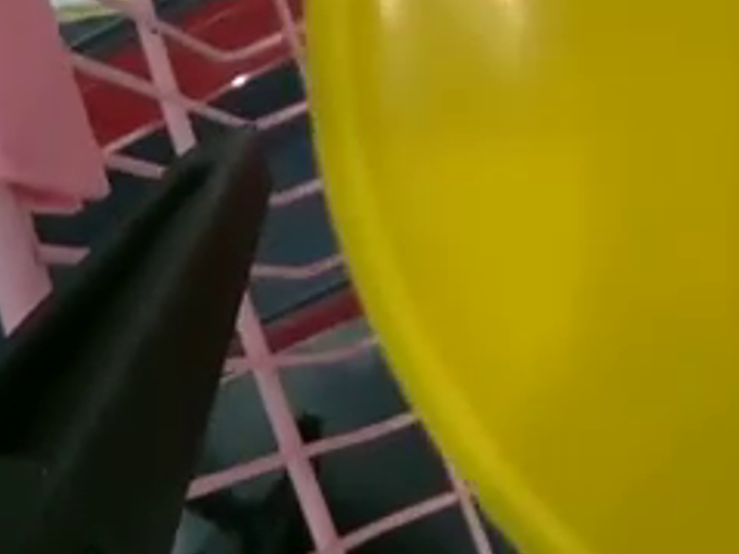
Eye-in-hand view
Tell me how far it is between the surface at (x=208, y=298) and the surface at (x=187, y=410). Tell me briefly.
A string stretched from the surface at (x=208, y=298) to the surface at (x=187, y=410) would measure 0.011 m.
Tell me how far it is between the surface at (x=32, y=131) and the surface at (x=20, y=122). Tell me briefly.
A string stretched from the surface at (x=32, y=131) to the surface at (x=20, y=122) would measure 0.002 m.
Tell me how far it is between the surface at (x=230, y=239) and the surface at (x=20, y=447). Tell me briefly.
A string stretched from the surface at (x=230, y=239) to the surface at (x=20, y=447) would measure 0.032 m.
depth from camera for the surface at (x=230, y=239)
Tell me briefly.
In this image, the depth of the surface at (x=230, y=239) is roughly 0.110 m.
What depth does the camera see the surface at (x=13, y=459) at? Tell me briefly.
The distance between the lens and the surface at (x=13, y=459) is 0.082 m.
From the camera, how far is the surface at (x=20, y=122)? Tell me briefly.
The surface at (x=20, y=122) appears at a camera distance of 0.167 m.
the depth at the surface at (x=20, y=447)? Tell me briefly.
The camera sees the surface at (x=20, y=447) at a depth of 0.085 m.
